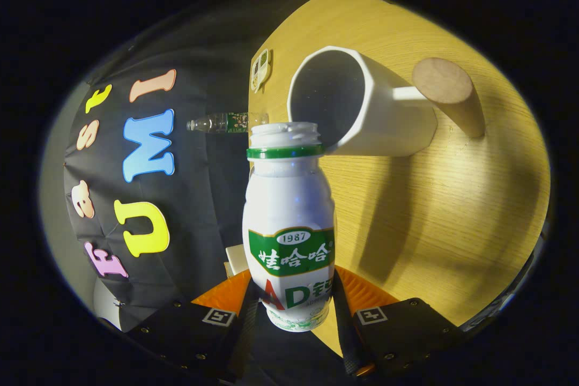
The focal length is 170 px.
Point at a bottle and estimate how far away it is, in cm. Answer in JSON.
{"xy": [289, 225], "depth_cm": 8.1}
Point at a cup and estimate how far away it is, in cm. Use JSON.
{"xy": [378, 116], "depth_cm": 7.4}
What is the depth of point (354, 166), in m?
0.214
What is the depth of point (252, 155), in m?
0.082
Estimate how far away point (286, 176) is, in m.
0.080
